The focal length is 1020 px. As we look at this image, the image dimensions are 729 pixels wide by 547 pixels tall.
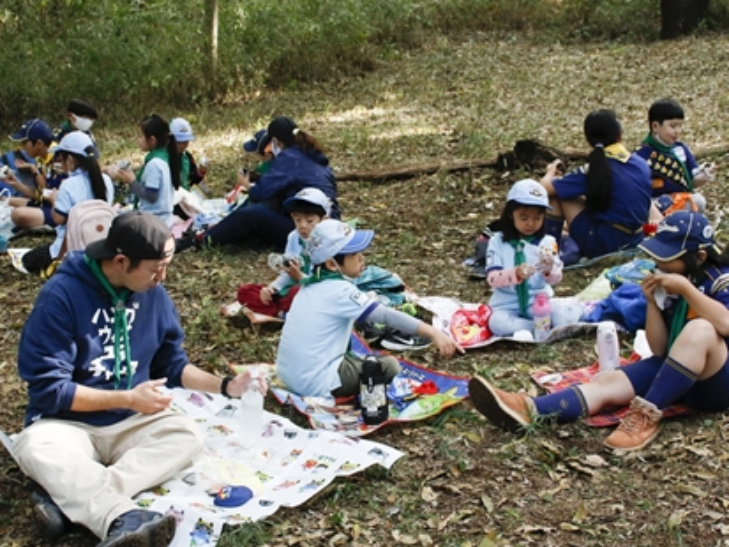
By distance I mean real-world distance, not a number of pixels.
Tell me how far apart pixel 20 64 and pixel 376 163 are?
591cm

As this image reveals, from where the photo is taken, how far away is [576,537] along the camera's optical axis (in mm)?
4130

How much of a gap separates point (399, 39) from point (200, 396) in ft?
44.1

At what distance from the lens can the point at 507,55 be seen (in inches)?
659

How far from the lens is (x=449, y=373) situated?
595 cm

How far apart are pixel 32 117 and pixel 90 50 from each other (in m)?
1.25

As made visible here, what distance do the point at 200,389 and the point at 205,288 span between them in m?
3.06

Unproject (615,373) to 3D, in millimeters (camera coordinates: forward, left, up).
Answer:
(5117, -1256, -500)

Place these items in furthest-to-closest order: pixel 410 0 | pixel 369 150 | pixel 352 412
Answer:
pixel 410 0
pixel 369 150
pixel 352 412

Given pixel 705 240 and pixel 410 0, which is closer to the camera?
pixel 705 240

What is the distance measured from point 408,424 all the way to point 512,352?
1243 mm

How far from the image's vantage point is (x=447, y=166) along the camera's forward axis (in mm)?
10028

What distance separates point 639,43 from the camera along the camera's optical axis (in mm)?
16606

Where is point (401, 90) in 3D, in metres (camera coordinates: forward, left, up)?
(14.97, -0.54, 2.67)

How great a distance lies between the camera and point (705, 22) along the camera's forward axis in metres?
16.6

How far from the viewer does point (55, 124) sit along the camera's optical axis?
13.9 m

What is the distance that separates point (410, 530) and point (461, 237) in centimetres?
447

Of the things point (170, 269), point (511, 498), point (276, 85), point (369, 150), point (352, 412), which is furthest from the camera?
point (276, 85)

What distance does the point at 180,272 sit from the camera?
8062 millimetres

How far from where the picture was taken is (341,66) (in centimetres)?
1618

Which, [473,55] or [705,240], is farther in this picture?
[473,55]

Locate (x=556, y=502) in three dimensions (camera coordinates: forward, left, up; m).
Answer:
(4.40, -0.83, -0.99)

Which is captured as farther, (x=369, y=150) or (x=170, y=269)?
(x=369, y=150)
